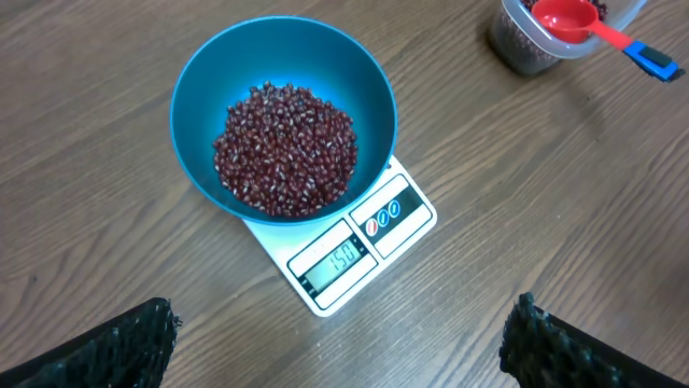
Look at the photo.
| gripper advance to level with the white scale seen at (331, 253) (centimeters) | 19.5 |
| EE-frame vertical error the blue bowl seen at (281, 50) (centimeters) | up by 5.2 |
| remaining stroke from the jaw tips to the blue bowl (centimeters) | 25.6 |
| distance, fingertips to the red scoop seen at (567, 16) (centimeters) | 44.4 |
| the white scale lateral position vs fingertips (centimeters) | left by 1.3 |
| the blue bowl left/right of gripper | left |
